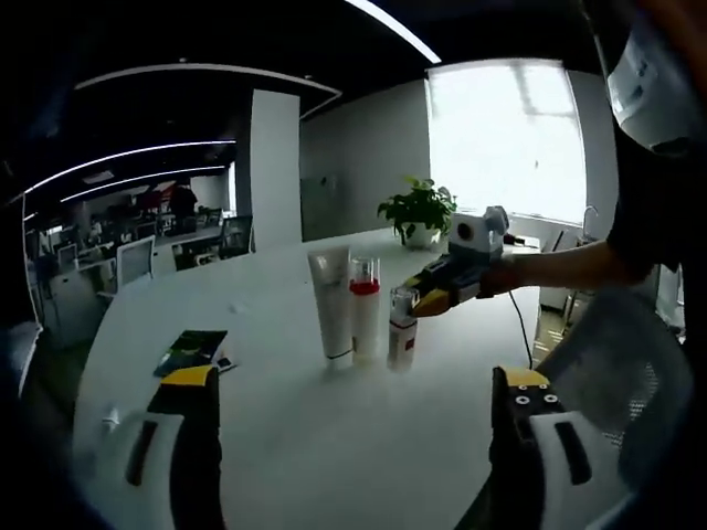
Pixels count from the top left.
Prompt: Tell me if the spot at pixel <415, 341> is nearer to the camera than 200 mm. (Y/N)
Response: N

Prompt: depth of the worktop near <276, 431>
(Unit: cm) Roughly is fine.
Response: ~21 cm

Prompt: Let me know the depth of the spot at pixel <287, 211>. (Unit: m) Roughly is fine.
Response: ~2.98 m

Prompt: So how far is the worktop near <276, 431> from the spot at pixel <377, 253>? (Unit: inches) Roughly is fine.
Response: ~34 in

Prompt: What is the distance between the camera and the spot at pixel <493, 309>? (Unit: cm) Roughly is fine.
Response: ~48 cm

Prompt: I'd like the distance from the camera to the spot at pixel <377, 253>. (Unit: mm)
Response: ~1018 mm

